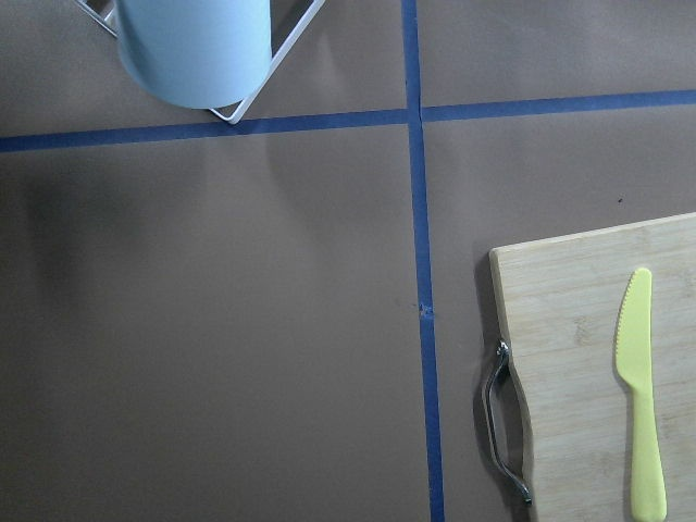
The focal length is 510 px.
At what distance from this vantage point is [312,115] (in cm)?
34.3

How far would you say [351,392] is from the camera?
1.158 feet

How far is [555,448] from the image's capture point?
343 millimetres

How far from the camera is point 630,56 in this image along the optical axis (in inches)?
13.36

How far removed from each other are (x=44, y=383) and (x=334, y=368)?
203mm

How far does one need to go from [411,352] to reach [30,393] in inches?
10.54

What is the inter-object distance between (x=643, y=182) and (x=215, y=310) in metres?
0.305

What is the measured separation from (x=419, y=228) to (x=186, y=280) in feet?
0.538

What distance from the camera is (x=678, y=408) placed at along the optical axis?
0.340m

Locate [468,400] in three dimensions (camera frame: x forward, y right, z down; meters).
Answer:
(0.353, 0.083, 0.095)

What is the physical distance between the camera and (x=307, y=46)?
0.340m

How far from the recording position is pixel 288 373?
352mm

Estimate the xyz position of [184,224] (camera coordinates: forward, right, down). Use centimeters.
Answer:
(34.7, -11.2, -2.7)

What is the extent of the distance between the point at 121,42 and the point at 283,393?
0.234 m

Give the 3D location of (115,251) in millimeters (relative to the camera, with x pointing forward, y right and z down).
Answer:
(348, -160, -8)

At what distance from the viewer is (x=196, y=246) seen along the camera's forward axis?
0.348 metres

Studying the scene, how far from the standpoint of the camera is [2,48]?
34.1 cm

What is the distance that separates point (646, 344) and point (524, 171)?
0.141 m
